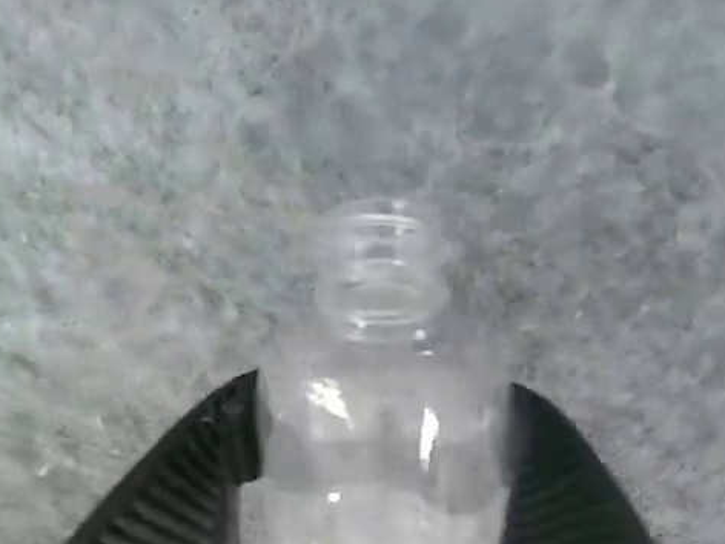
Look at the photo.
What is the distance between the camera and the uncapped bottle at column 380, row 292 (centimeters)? 11.7 cm
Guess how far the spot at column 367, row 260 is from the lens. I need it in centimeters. 11.7 cm
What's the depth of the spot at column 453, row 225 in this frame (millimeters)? 120 mm
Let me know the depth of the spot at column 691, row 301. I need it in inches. 4.8 in
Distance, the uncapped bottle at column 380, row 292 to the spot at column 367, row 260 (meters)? 0.006 m
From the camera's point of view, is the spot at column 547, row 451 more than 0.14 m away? no
